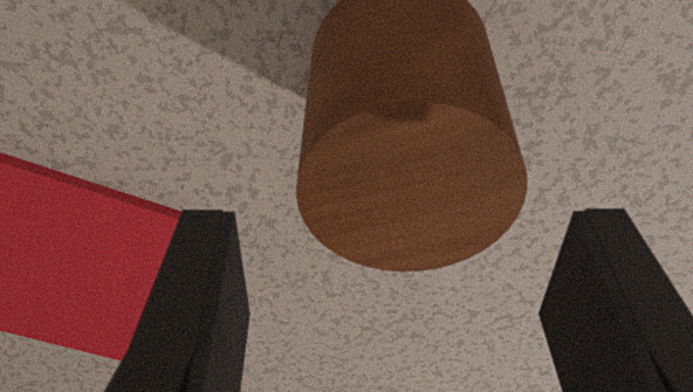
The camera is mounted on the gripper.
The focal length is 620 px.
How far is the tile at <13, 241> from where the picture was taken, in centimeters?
The camera is 21.0 centimeters from the tile at <13, 241>.
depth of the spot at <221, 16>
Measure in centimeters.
Around 15.7 centimeters.
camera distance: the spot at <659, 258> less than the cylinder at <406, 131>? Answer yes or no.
No.
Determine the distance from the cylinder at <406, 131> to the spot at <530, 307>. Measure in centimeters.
The distance is about 14.4 centimeters.
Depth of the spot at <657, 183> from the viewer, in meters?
Its depth is about 0.192 meters.
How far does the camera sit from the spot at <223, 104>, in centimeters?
It's roughly 17.5 centimeters from the lens.
